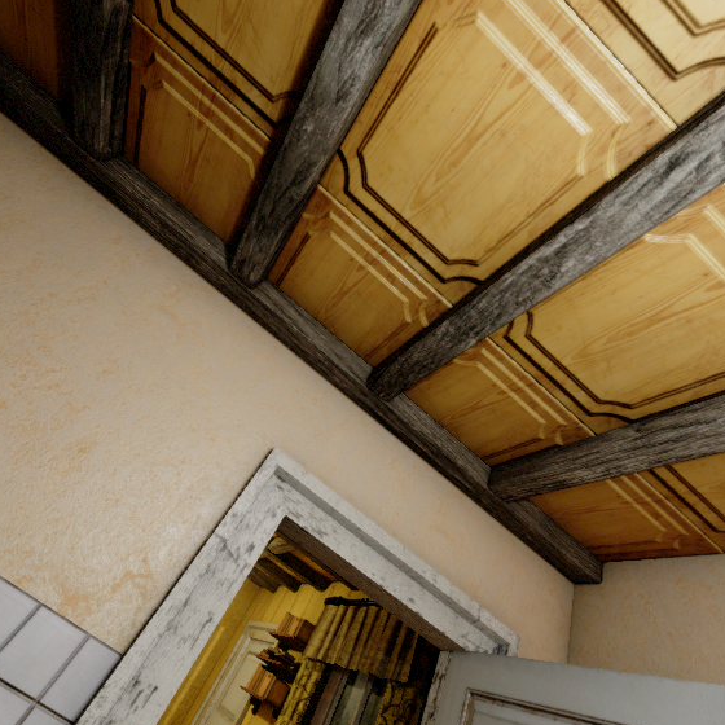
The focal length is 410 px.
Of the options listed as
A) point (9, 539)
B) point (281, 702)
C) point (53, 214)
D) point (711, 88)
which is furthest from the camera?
point (281, 702)

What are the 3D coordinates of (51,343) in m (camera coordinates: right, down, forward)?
(-1.20, -0.07, 1.58)

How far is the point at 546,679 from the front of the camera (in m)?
1.53

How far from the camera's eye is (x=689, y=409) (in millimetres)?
1522

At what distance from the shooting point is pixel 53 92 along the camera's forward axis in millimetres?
1842

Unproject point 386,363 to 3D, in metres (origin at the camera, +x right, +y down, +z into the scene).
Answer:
(0.11, 0.00, 1.98)

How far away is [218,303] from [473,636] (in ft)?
6.58

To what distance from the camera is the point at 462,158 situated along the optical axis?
4.31 ft

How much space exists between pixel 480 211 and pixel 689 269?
64 centimetres

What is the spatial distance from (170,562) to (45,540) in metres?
0.39

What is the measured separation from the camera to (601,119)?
111 cm

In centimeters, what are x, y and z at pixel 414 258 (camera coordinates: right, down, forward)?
(20, -40, 162)

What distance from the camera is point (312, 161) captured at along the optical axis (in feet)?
4.62

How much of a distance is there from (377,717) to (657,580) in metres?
1.99

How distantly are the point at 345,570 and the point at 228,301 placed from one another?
140cm

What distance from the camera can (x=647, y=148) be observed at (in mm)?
1108

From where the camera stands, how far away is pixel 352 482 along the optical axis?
6.50 feet

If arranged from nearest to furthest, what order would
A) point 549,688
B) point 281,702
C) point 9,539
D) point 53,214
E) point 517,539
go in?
1. point 9,539
2. point 549,688
3. point 53,214
4. point 517,539
5. point 281,702

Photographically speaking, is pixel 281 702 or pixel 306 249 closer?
pixel 306 249

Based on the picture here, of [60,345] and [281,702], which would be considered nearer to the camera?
[60,345]

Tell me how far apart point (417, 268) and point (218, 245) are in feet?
3.23

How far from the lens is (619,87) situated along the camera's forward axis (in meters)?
1.06
